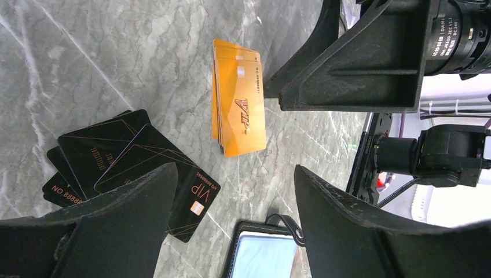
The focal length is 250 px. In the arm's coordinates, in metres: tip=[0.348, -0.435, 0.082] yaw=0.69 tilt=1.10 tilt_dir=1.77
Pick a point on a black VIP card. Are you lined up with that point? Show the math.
Black VIP card: at (150, 150)
Going straight down, the gripper lands at: (184, 163)
Offset right in the picture ≈ -0.027 m
Offset up in the picture ≈ 0.009 m
Picture right, in the arm's axes = (cos(yaw), sin(yaw)) = (cos(0.69), sin(0.69)) = (0.771, 0.637)
Picture up, in the arm's axes = (-sin(yaw), cos(yaw)) = (-0.637, 0.771)
Move = offset right × picture right + offset up × picture up = -0.027 × (0.771, 0.637) + 0.009 × (-0.637, 0.771) = (-0.027, -0.010) m
Goal = tip + move = (0.348, -0.435) + (-0.027, -0.010) = (0.321, -0.445) m
Length of the move = √((-0.027)² + (-0.010)²) = 0.029 m
Lined up (within 0.02 m)? 0.029 ≥ 0.02, so no
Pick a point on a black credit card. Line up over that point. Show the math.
Black credit card: at (57, 189)
Going straight down, the gripper lands at: (184, 163)
Offset right in the picture ≈ -0.080 m
Offset up in the picture ≈ -0.012 m
Picture right, in the arm's axes = (cos(yaw), sin(yaw)) = (cos(0.69), sin(0.69)) = (0.771, 0.637)
Picture up, in the arm's axes = (-sin(yaw), cos(yaw)) = (-0.637, 0.771)
Move = offset right × picture right + offset up × picture up = -0.080 × (0.771, 0.637) + (-0.012) × (-0.637, 0.771) = (-0.054, -0.060) m
Goal = tip + move = (0.348, -0.435) + (-0.054, -0.060) = (0.294, -0.495) m
Length of the move = √((-0.054)² + (-0.060)²) = 0.081 m
Lined up before moving (within 0.02 m)? 0.081 ≥ 0.02, so no
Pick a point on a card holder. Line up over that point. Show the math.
Card holder: at (270, 228)
Going straight down, the gripper lands at: (184, 163)
Offset right in the picture ≈ 0.104 m
Offset up in the picture ≈ -0.075 m
Picture right, in the arm's axes = (cos(yaw), sin(yaw)) = (cos(0.69), sin(0.69)) = (0.771, 0.637)
Picture up, in the arm's axes = (-sin(yaw), cos(yaw)) = (-0.637, 0.771)
Move = offset right × picture right + offset up × picture up = 0.104 × (0.771, 0.637) + (-0.075) × (-0.637, 0.771) = (0.128, 0.008) m
Goal = tip + move = (0.348, -0.435) + (0.128, 0.008) = (0.476, -0.427) m
Length of the move = √(0.128² + 0.008²) = 0.128 m
Lined up before moving (within 0.02 m)? 0.128 ≥ 0.02, so no
